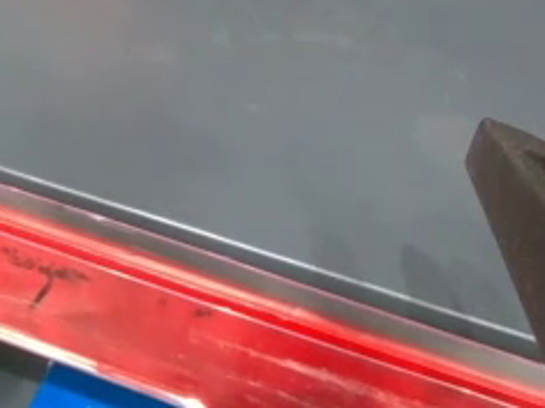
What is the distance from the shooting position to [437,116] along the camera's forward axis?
0.231 meters

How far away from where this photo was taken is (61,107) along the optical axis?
21.0 centimetres

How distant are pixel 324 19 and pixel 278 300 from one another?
0.351 feet

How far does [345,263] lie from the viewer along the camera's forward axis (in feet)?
0.637

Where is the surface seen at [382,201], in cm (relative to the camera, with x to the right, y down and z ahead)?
(2.7, -0.1, 20.8)

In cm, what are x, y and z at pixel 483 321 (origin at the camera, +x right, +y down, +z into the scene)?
(4.9, 2.8, 19.3)

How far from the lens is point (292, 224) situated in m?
0.198

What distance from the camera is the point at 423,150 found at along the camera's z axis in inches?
8.69

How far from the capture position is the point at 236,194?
201 millimetres

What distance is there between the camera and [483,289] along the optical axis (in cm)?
19.6

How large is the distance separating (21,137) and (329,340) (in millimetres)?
97

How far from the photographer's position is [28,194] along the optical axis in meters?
0.188

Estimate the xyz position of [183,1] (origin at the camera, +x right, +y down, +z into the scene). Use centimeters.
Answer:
(-3.0, -6.8, 24.7)

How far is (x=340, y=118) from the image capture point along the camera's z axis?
22.5 cm
